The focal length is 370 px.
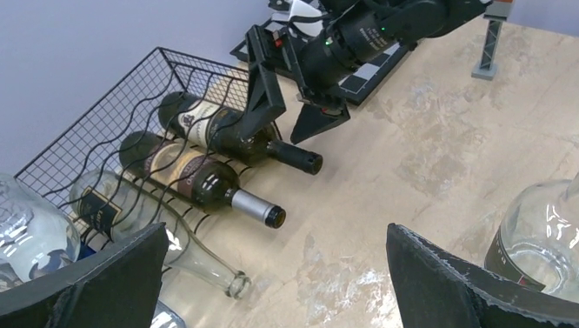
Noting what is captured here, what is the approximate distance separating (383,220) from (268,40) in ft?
0.874

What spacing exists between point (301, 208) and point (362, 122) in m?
0.178

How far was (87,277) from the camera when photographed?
0.091 metres

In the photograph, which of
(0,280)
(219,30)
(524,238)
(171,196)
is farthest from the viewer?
(219,30)

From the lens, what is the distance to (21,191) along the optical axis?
428mm

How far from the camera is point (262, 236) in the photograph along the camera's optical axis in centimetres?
51.3

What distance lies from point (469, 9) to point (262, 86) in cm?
20.9

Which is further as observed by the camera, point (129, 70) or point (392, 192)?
point (129, 70)

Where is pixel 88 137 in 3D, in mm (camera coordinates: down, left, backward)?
(-45, 337, -629)

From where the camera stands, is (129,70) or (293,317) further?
(129,70)

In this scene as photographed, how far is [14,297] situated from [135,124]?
641mm

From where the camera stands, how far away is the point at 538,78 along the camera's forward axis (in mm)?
570

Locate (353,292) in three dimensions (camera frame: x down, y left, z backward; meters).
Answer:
(0.153, -0.076, -0.439)

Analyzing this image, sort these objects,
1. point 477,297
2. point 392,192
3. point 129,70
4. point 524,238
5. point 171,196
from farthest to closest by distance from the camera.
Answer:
1. point 129,70
2. point 171,196
3. point 392,192
4. point 524,238
5. point 477,297

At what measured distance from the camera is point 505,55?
0.615m

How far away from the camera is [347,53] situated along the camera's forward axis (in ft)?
1.277

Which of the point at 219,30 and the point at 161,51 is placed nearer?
the point at 161,51

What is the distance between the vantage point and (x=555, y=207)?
11.18 inches

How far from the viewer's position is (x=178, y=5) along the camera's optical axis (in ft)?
2.171

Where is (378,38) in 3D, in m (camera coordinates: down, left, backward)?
(-0.123, -0.088, -0.367)

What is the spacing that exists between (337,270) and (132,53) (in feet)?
1.598

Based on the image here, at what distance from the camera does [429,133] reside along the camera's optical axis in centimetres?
55.4

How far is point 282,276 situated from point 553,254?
0.962 ft
